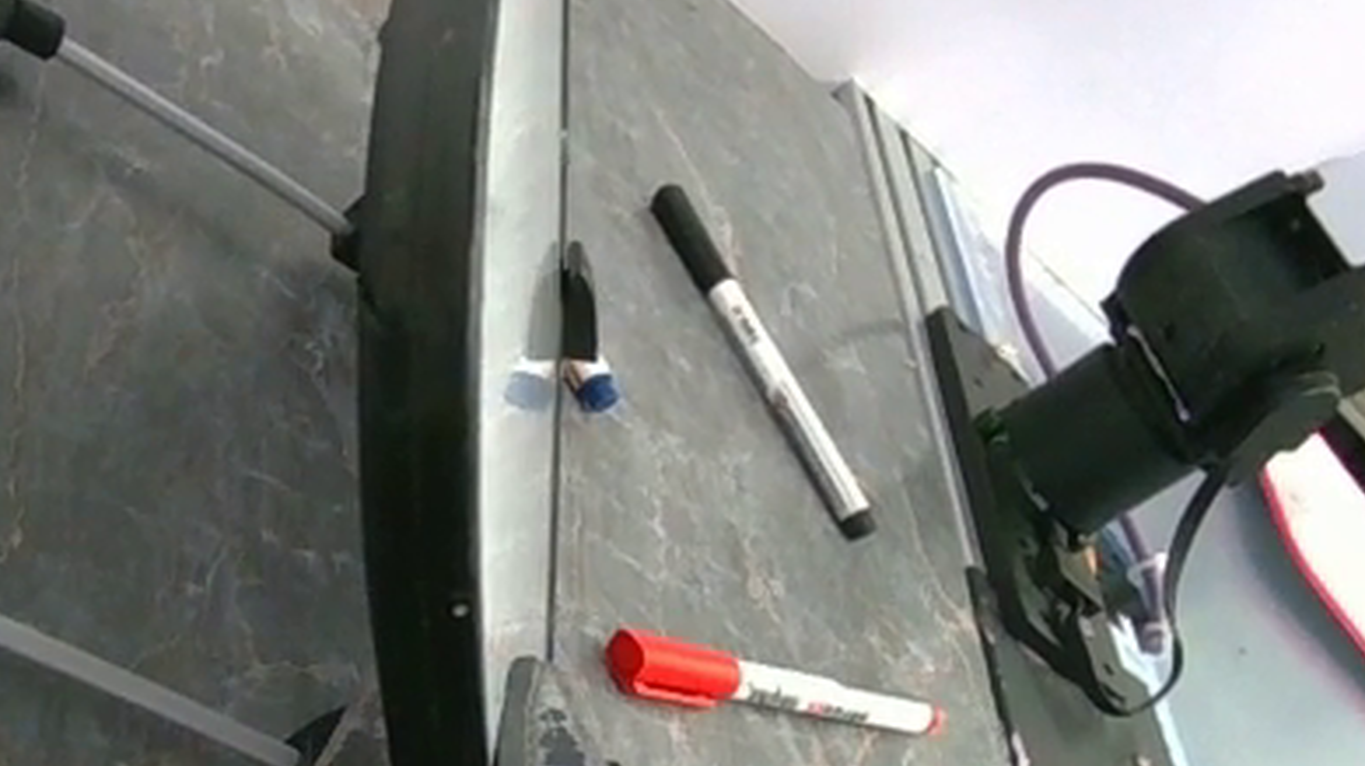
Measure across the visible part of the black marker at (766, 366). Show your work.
Real size ≈ 14.1 cm
Opposite edges: (663, 191), (867, 537)
Size in the image = √((867 − 663)² + (537 − 191)²) = 402 px
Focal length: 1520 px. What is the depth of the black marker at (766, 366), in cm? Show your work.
Distance from the camera = focal length × real size / size in the image = 1520 × 14.1 / 402 = 53.3 cm
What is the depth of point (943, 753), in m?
0.458
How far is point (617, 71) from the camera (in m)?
0.590
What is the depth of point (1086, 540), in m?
0.621
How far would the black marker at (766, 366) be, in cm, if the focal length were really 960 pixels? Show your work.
Distance from the camera = focal length × real size / size in the image = 960 × 14.1 / 402 = 33.7 cm
